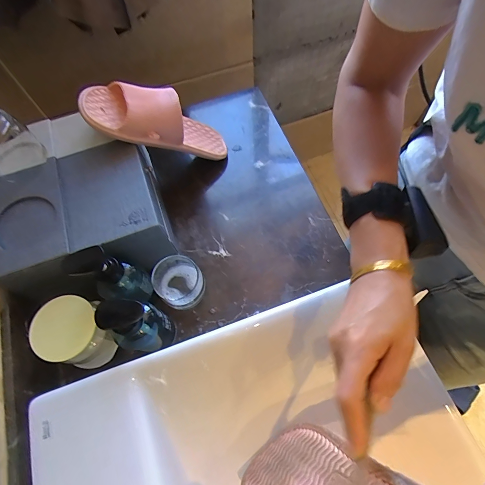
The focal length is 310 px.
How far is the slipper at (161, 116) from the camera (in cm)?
52.7
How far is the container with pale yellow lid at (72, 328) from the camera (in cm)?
43.9
